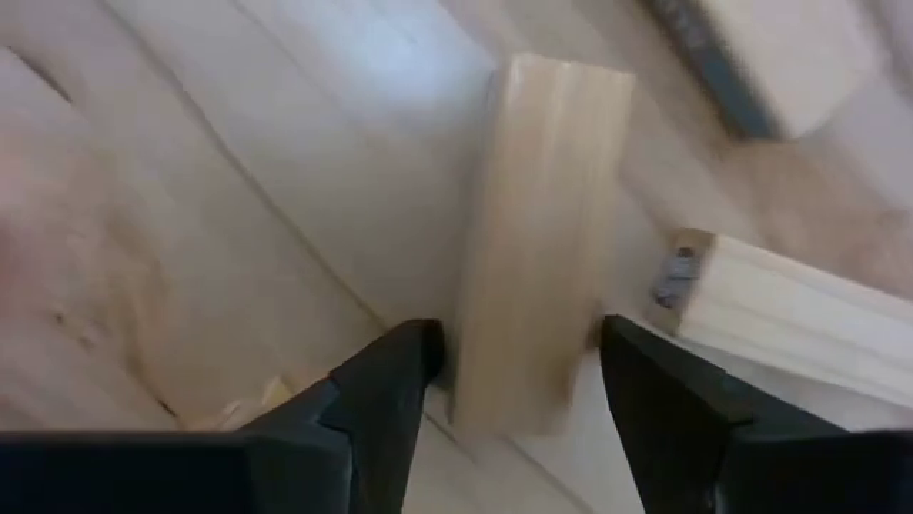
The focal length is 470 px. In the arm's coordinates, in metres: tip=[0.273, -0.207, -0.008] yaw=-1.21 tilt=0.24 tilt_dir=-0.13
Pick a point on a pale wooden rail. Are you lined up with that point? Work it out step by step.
Pale wooden rail: pixel (799, 321)
Where the gripper would land: (511, 340)
Gap right in the image: about 0.061 m
Gap up in the image: about 0.006 m
Image right, in the arm's axes = (cos(yaw), sin(yaw)) = (cos(-1.21), sin(-1.21)) = (0.353, -0.936)
Image up, in the arm's axes = (-sin(yaw), cos(yaw)) = (0.936, 0.353)
Move = gap right * image right + gap up * image up = 0.061 * (0.353, -0.936) + 0.006 * (0.936, 0.353) = (0.027, -0.055) m
New position = tip + move = (0.273, -0.207) + (0.027, -0.055) = (0.300, -0.262) m
Length of the move = sqrt(0.027^2 + (-0.055)^2) = 0.061 m
Lined up (within 0.02 m)? 0.061 >= 0.02, so no
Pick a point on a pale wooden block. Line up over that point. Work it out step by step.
Pale wooden block: pixel (549, 214)
Where the gripper would land: (511, 340)
Gap right in the image: about 0.005 m
Gap up in the image: about 0.029 m
Image right, in the arm's axes = (cos(yaw), sin(yaw)) = (cos(-1.21), sin(-1.21)) = (0.353, -0.936)
Image up, in the arm's axes = (-sin(yaw), cos(yaw)) = (0.936, 0.353)
Move = gap right * image right + gap up * image up = 0.005 * (0.353, -0.936) + 0.029 * (0.936, 0.353) = (0.029, 0.006) m
New position = tip + move = (0.273, -0.207) + (0.029, 0.006) = (0.302, -0.201) m
Length of the move = sqrt(0.029^2 + 0.006^2) = 0.030 m
Lined up before the move (within 0.02 m)? 0.030 >= 0.02, so no
